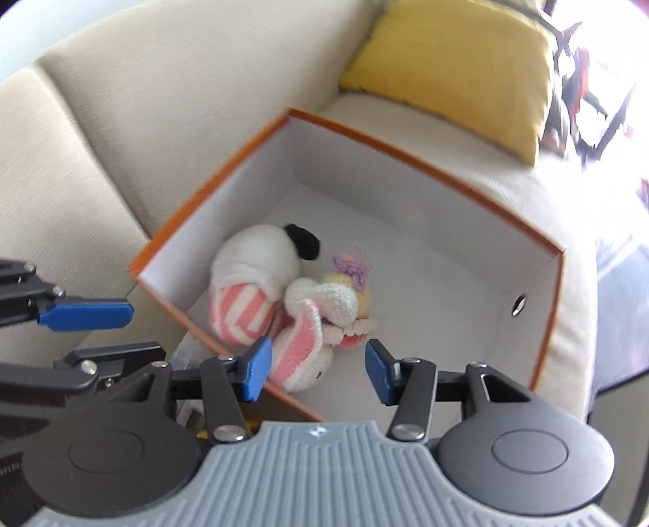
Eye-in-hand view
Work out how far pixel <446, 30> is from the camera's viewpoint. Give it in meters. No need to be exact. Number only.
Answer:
0.52
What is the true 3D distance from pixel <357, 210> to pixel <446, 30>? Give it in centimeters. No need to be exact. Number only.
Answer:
59
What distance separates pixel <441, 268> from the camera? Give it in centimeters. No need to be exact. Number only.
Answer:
35
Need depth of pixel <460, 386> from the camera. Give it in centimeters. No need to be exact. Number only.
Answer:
8
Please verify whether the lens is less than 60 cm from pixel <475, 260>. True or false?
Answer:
true
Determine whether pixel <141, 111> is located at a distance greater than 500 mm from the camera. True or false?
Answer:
false
